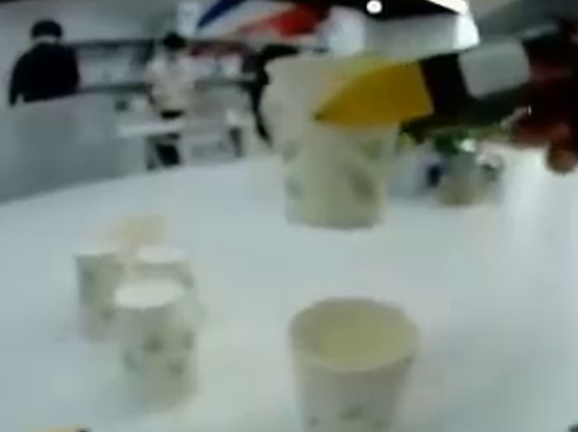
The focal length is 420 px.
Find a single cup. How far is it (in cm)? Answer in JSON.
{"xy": [352, 381], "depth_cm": 19.8}
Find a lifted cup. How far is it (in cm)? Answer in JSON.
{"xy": [336, 156], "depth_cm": 19.1}
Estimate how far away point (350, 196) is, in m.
0.20
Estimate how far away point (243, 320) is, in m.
0.41
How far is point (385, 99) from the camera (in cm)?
16.9
